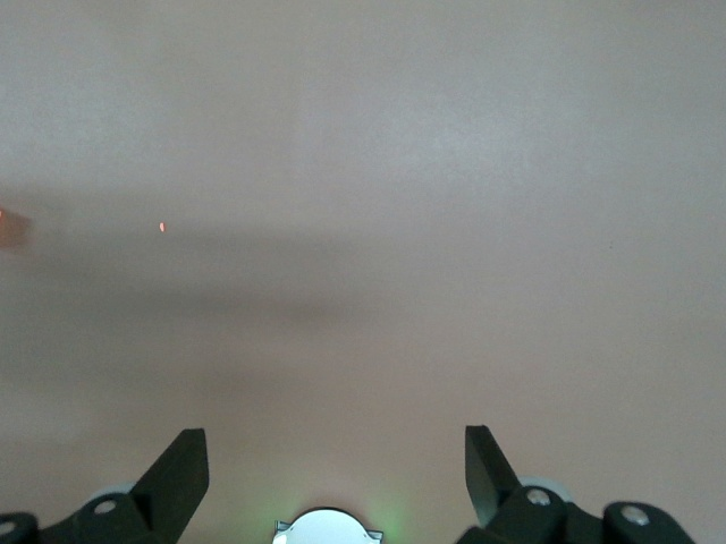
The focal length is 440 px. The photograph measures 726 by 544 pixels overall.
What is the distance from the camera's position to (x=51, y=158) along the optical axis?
640mm

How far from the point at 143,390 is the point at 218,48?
541mm

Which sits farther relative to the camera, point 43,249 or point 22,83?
point 43,249

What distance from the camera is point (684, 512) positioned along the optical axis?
2.393 feet

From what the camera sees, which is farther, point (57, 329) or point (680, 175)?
point (57, 329)

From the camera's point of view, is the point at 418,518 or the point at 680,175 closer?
the point at 680,175

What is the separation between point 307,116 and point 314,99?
2.5 cm

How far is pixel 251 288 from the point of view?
0.673 metres

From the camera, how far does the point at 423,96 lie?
0.605 meters

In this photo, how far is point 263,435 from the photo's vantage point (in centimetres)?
72.6

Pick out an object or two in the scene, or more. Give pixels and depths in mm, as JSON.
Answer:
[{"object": "orange block", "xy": [9, 227], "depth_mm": 665}]

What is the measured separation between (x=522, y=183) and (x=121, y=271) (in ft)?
2.019

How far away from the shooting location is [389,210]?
0.639 m

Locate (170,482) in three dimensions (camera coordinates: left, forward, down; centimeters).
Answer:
(5.4, 12.1, 5.8)

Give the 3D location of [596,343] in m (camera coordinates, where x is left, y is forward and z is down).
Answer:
(-0.354, 0.671, 0.108)

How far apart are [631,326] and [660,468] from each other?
0.257m

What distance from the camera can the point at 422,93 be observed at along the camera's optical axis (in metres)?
0.603

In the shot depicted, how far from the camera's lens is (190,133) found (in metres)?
0.626
